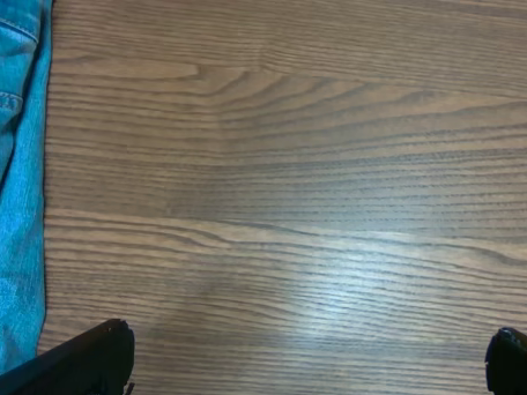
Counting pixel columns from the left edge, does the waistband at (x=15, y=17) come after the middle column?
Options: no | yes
no
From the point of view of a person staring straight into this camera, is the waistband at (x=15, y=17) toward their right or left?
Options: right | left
right
